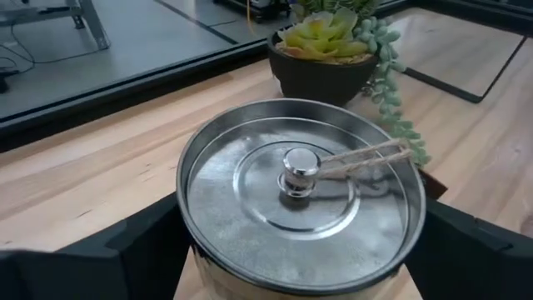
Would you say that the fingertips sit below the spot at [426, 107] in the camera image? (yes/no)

yes

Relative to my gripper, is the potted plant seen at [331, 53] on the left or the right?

right

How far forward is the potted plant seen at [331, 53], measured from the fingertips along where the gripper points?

around 12.4 cm

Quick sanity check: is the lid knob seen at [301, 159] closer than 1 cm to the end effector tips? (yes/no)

no

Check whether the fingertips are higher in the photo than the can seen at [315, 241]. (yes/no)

yes

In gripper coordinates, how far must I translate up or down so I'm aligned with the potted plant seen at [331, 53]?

up by 5.6 cm

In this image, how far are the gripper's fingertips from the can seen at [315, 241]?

around 3.2 cm

